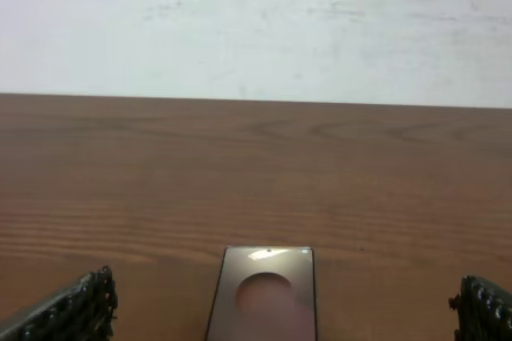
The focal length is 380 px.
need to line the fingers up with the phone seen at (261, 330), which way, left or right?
left
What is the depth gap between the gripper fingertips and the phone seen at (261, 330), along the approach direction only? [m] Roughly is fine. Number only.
0.12
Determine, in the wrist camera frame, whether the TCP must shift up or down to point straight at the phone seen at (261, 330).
down
